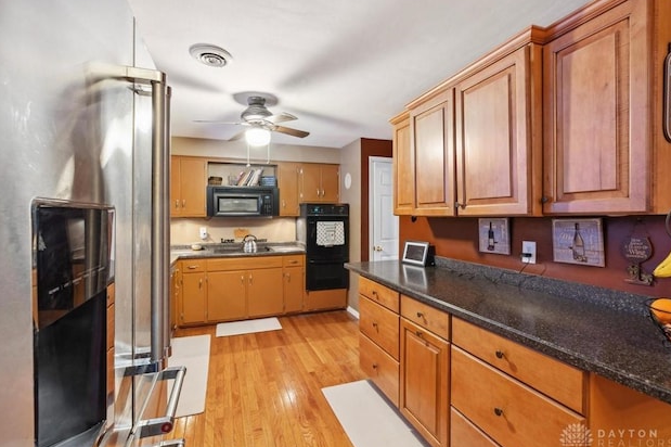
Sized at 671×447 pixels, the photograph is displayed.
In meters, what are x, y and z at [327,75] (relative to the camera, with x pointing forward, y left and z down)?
(2.25, 0.05, -1.06)

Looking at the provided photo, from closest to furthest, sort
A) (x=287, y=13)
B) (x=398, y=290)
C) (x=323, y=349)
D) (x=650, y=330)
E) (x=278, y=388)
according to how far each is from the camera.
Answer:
(x=650, y=330) < (x=287, y=13) < (x=398, y=290) < (x=278, y=388) < (x=323, y=349)

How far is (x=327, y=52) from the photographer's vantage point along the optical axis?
6.37 feet

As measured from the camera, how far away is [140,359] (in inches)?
29.9

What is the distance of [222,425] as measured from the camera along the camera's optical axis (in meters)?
2.06

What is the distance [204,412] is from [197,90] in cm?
239

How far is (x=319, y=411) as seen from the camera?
221 centimetres

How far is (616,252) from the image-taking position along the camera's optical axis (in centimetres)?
148

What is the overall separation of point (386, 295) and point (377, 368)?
1.92ft

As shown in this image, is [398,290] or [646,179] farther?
[398,290]

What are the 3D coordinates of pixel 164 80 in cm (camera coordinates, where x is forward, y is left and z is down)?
(77, 42, -35)

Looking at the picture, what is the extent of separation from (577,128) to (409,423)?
1965 mm

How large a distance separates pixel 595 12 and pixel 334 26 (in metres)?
1.15

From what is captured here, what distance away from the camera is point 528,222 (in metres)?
1.88

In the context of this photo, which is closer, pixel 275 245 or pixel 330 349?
pixel 330 349

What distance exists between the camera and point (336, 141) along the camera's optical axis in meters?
4.28

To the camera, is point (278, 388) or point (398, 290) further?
point (278, 388)

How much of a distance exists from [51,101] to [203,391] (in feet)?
8.52

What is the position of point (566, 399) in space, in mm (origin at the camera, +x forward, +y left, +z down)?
(1057, -767, 585)

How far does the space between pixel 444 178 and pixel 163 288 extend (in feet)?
5.93

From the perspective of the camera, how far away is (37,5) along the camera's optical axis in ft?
1.26

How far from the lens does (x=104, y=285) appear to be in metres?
0.59

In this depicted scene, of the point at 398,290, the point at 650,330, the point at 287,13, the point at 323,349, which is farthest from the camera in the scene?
the point at 323,349
